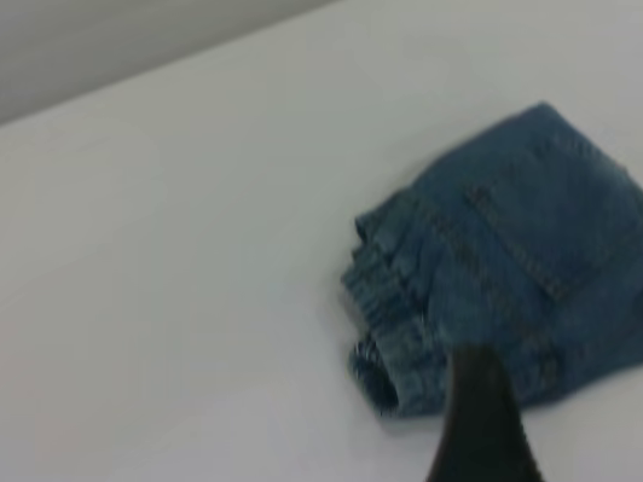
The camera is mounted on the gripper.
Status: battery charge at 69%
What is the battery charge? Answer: 69%
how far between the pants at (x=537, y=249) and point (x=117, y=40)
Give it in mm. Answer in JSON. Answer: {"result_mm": 449}
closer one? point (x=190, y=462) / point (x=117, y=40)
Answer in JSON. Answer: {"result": "point (x=190, y=462)"}
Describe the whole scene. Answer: A crumpled piece of dark blue clothing lies on a plain, pale surface. A dark, blurry shape, likely part of the gripper, reaches in from the bottom edge. A greyish band crosses the top left corner, and the rest of the surface looks empty.
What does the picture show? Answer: It shows a bunched-up dark blue garment on a pale surface, with a dark blurry shape in front of it.
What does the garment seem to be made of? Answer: It seems to be made of denim.
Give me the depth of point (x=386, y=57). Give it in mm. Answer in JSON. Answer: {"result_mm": 747}
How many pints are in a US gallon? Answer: There are 8 pints in a US gallon.
